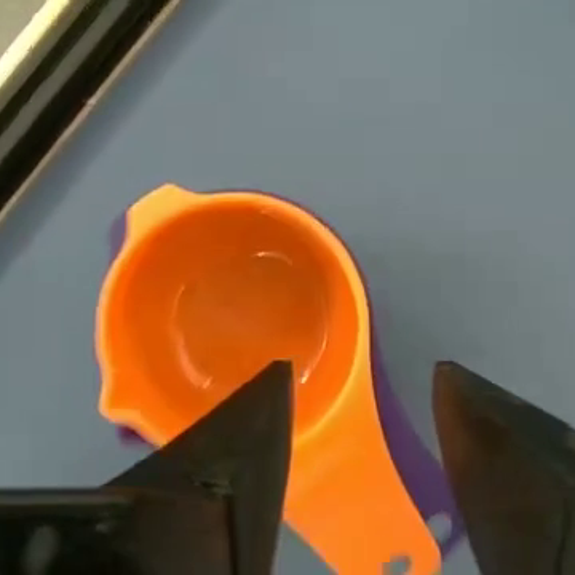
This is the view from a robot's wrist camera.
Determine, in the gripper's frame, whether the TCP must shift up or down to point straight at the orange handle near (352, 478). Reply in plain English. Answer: In the tool frame, pointing straight at the orange handle near (352, 478) requires the gripper to move down.
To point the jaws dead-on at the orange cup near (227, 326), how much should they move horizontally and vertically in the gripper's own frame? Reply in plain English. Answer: The alignment correction needed for the orange cup near (227, 326) in the tool frame is 1.7 inches left and 0.9 inches down.
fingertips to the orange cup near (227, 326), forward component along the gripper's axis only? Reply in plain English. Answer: Along where the gripper points, the separation between its tips and the orange cup near (227, 326) is 3.2 inches.
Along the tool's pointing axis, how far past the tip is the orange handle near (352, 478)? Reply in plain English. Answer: To be level with the orange handle near (352, 478), the gripper must still advance 2.0 inches.
